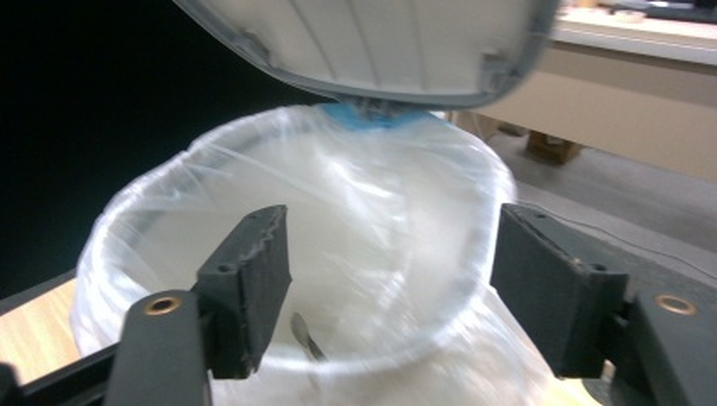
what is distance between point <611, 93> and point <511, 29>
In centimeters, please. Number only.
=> 133.4
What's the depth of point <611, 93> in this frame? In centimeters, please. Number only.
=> 121.7
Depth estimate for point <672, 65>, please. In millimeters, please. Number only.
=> 1082
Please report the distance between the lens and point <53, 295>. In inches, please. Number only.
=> 17.4
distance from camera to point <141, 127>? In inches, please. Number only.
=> 21.1
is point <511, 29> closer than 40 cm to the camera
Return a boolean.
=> true
